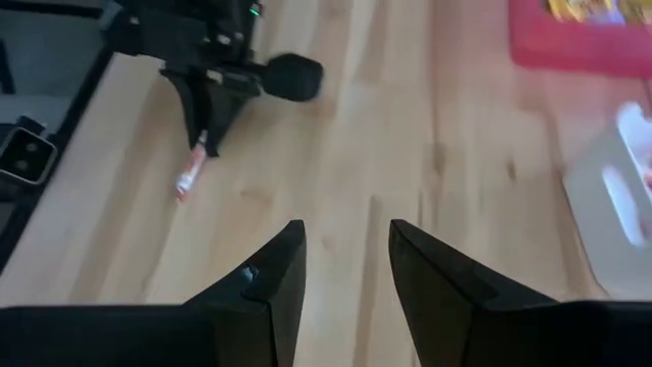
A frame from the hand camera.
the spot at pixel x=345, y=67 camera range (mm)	363
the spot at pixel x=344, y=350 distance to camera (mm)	256
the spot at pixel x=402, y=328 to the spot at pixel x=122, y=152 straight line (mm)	315
